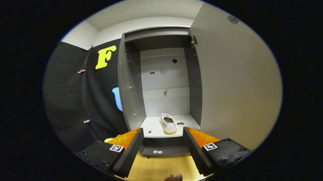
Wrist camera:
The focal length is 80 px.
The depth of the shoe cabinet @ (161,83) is 59.4cm.
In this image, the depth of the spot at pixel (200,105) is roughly 39.4cm.
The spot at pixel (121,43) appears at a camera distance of 28.1cm.
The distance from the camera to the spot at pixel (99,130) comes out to 67.3cm.
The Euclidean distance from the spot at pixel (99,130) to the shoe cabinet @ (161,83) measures 98.3cm.
